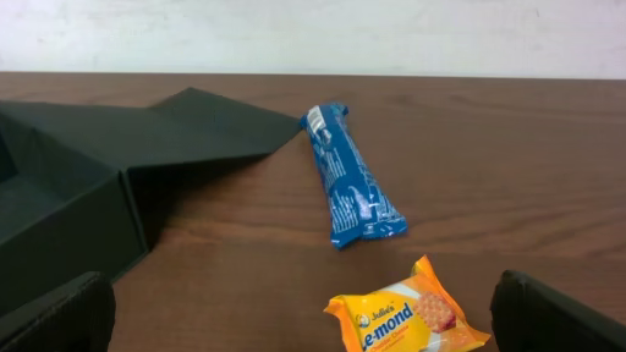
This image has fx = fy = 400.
Do I correct left or right to get aligned with the yellow snack pack at (x=407, y=330)? Answer: Right
Is the packet at (x=364, y=215) still farther away than 10 cm along the line the tool tip is pointing? (Y/N) Answer: Y
In the wrist-mounted camera's frame, is an up or a down shift needed to point at the yellow snack pack at (x=407, y=330)? Answer: Down
Does the packet at (x=364, y=215) lie left or right of the jaws? Answer: Right
What is the projected distance from the fingertips to the yellow snack pack at (x=407, y=330) along the approach direction? Answer: 9.7 cm
